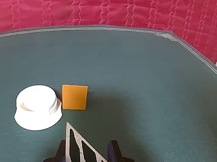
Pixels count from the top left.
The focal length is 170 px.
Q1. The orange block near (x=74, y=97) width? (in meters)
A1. My estimate is 0.031 m.

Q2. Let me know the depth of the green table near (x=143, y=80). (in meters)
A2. It's about 0.285 m away.

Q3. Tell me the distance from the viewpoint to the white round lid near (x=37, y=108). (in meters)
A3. About 0.184 m.

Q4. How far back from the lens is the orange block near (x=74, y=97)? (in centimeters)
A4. It's 20.3 cm away.

